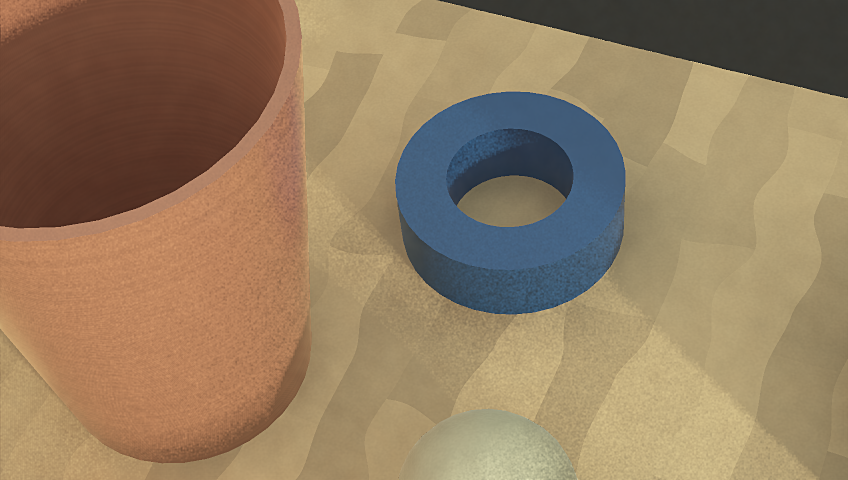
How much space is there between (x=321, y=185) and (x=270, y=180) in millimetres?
116

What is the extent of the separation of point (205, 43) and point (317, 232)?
0.076 m

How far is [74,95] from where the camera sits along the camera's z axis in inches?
13.81

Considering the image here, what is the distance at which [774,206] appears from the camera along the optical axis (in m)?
0.393

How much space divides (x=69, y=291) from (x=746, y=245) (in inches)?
7.06

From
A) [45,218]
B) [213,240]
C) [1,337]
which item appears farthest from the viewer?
[1,337]

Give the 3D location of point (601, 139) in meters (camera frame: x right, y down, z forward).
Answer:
(0.045, -0.026, 0.386)

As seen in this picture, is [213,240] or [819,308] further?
[819,308]

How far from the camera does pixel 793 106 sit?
41.2 centimetres

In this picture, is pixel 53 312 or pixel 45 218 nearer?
pixel 53 312

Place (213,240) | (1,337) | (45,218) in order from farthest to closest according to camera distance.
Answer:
1. (1,337)
2. (45,218)
3. (213,240)

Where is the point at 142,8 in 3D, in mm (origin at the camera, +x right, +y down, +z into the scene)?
(-63, -52, 338)

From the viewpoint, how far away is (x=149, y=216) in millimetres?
271

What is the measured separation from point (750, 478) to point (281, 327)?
0.112 meters

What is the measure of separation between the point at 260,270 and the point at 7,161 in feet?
0.245

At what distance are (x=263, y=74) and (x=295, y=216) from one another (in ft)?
0.115

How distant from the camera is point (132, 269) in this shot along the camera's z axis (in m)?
0.283

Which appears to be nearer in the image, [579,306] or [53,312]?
[53,312]

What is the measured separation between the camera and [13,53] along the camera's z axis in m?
0.336

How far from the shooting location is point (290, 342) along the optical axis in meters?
0.348

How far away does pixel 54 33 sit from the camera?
33.8 cm

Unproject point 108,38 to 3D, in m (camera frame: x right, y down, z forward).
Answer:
(-0.071, -0.046, 0.343)

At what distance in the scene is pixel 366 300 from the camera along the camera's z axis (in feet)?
1.265
